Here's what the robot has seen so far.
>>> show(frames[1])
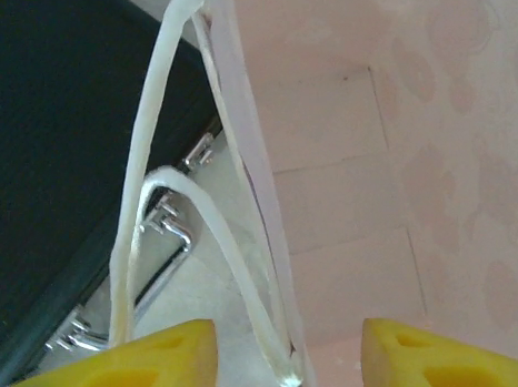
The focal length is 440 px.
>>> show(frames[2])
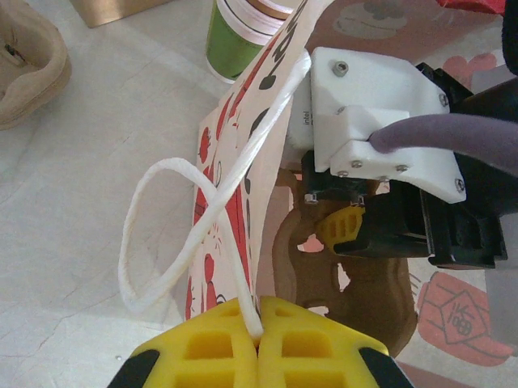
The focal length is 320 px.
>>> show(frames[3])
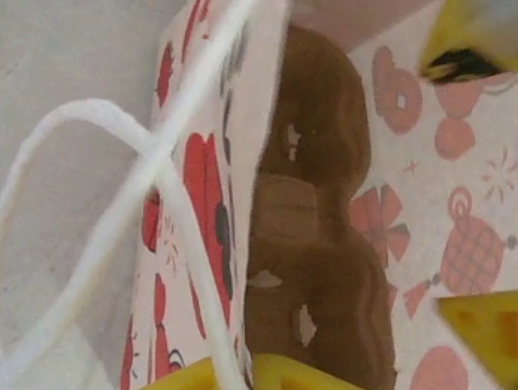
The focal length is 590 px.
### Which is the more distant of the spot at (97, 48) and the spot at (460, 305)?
The spot at (97, 48)

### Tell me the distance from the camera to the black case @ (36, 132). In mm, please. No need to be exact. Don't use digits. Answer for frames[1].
Two hundred seventy-two millimetres

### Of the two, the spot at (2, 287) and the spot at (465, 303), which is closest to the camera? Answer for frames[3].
The spot at (465, 303)

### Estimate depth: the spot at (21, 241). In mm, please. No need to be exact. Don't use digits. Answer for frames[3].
Three hundred four millimetres

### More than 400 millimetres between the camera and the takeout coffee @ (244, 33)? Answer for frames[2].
No

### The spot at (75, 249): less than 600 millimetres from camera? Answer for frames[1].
Yes

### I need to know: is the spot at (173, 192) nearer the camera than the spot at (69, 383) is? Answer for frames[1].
No

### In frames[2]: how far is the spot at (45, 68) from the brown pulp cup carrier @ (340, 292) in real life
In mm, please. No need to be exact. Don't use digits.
Two hundred eighty-six millimetres

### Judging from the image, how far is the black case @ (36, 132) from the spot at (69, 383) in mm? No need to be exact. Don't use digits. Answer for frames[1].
Two hundred forty millimetres

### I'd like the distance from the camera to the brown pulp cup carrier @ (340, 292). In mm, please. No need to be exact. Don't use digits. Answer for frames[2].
Two hundred thirty-four millimetres

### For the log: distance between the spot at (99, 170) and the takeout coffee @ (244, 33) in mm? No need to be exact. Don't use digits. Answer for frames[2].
One hundred eighty-four millimetres

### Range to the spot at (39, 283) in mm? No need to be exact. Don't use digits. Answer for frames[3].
Three hundred five millimetres

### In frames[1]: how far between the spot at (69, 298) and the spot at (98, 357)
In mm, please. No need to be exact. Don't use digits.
Two hundred nineteen millimetres

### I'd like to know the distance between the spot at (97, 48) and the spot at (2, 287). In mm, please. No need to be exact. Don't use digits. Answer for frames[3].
One hundred forty-one millimetres

